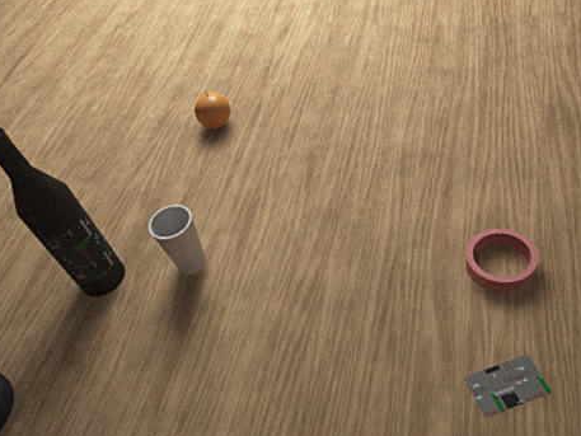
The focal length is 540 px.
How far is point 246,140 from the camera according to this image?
104.5 cm

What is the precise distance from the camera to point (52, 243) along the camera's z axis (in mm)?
754

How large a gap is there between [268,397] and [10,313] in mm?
466

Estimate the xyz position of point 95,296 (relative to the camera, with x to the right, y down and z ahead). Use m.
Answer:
(-0.311, 0.126, 0.855)

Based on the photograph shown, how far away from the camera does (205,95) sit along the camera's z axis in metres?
1.053

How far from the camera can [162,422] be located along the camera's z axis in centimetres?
69.3

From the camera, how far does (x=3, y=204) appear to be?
1.053m

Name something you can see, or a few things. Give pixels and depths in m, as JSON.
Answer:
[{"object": "card", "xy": [507, 385], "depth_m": 0.644}, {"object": "bottle", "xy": [57, 219], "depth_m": 0.730}, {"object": "cup", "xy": [181, 243], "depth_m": 0.785}]

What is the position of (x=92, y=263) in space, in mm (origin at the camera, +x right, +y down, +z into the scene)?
(-297, 69, 804)

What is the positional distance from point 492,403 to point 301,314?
0.898 ft

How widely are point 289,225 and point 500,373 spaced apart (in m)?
0.388

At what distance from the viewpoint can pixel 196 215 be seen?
0.935m

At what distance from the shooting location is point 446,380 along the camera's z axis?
662mm

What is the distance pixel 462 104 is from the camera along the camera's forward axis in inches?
39.32
